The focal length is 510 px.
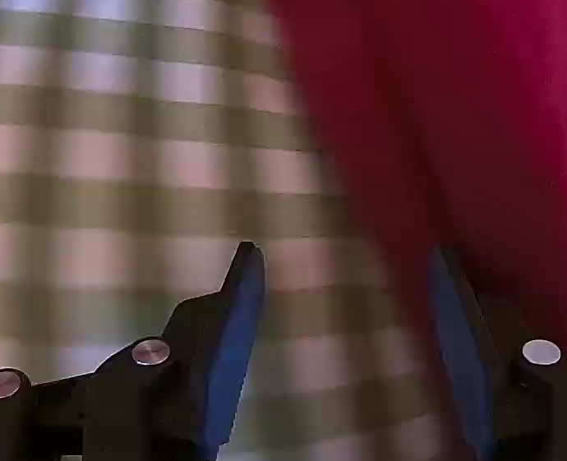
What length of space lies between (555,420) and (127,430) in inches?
2.34

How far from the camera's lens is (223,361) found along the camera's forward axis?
8.6cm

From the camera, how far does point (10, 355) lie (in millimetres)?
92

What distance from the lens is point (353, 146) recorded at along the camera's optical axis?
0.139 meters

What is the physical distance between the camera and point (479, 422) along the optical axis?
7.2cm

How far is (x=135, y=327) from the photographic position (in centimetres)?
10.5

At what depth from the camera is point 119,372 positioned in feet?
0.253

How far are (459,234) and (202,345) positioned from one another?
74 mm

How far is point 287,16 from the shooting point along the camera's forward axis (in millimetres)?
151

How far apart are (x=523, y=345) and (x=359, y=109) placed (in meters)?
0.086

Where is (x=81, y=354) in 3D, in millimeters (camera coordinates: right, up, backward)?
(-42, -27, -98)

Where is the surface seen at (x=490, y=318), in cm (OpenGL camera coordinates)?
(3.8, -1.8, -8.8)

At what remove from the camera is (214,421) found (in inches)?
2.97

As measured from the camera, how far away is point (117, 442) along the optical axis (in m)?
0.064

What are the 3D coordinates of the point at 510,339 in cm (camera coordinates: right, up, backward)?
(3.9, -2.1, -8.2)
